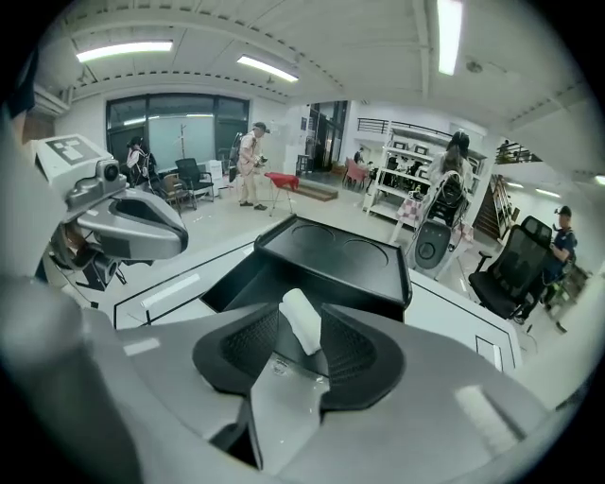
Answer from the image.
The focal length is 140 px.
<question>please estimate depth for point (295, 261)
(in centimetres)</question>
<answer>20.6 cm.</answer>
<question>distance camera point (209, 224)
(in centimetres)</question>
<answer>209.0 cm.</answer>
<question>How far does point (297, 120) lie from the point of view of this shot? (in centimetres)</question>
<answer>402.3 cm.</answer>
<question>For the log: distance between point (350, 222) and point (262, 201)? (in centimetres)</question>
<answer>190.4 cm.</answer>
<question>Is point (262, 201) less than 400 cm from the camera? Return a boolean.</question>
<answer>True</answer>
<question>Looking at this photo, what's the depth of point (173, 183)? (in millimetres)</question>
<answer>2180 mm.</answer>
